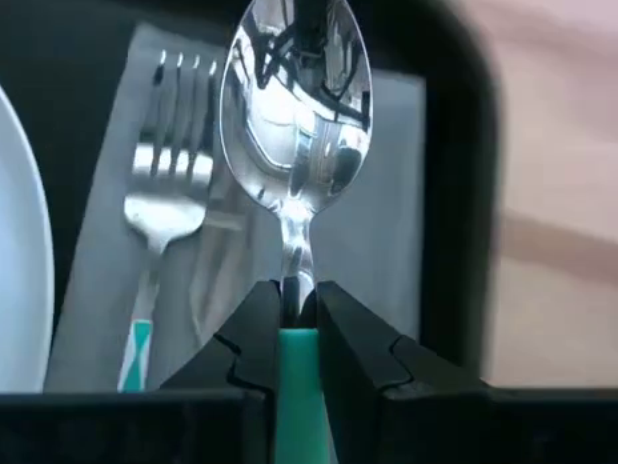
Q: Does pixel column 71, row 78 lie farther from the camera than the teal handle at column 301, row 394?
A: yep
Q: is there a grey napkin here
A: yep
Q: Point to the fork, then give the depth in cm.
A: column 160, row 194, 16.3 cm
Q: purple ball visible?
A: nope
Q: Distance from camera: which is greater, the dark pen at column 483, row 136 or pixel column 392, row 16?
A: The camera can't see the dark pen from here.
